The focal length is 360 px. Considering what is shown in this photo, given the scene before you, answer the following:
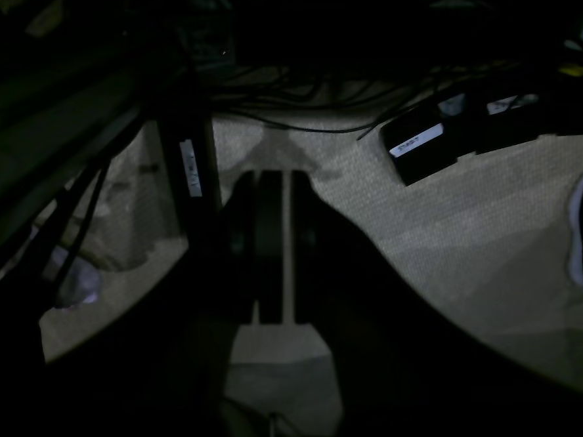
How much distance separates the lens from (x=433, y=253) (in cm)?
56.0

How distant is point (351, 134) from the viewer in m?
0.47

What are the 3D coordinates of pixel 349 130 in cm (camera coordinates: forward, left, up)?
(46.1, -7.5, 11.4)

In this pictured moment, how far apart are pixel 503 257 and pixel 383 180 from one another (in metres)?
0.25

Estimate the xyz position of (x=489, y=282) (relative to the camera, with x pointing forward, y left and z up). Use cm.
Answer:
(59.4, -33.3, -10.8)

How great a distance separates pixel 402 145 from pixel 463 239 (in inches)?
7.63

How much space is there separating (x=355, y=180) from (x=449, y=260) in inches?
8.56

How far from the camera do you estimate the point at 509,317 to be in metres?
0.64

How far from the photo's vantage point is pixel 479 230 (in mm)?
542

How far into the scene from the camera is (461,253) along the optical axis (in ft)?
1.84

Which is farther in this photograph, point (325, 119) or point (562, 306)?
point (562, 306)

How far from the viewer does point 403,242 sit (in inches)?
21.57

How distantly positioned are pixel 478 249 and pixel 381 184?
0.20 metres

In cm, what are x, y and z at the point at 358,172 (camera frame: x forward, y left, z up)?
(48.9, -9.2, 6.3)

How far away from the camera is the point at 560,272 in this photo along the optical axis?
0.59 m

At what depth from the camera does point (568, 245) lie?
1.840 feet

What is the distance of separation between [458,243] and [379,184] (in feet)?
0.56

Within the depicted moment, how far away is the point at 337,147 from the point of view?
47.2 cm

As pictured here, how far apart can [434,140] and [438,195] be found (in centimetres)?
8.8
